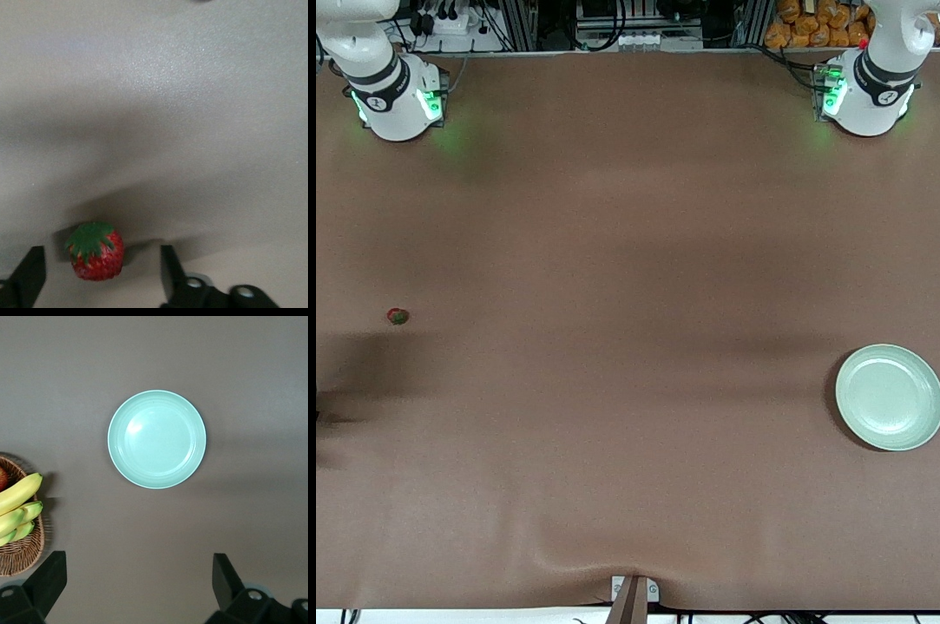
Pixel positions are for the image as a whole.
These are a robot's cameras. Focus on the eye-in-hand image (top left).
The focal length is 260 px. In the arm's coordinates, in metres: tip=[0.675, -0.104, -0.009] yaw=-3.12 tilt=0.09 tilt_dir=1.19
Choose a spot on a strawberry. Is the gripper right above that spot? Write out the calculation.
Strawberry: at (97, 252)
Where the gripper would land: (102, 255)
Gap right in the picture ≈ -0.001 m
Gap up in the picture ≈ 0.013 m
Picture right, in the arm's axes = (cos(yaw), sin(yaw)) = (cos(-3.12), sin(-3.12)) = (-1.000, -0.022)
Picture up, in the arm's axes = (-sin(yaw), cos(yaw)) = (0.022, -1.000)
Move = gap right × picture right + gap up × picture up = -0.001 × (-1.000, -0.022) + 0.013 × (0.022, -1.000) = (0.001, -0.013) m
Target = tip + move = (0.675, -0.104) + (0.001, -0.013) = (0.676, -0.117) m
Distance to move = √(0.001² + (-0.013)²) = 0.013 m
Lined up (within 0.02 m)? 0.013 < 0.02, so yes
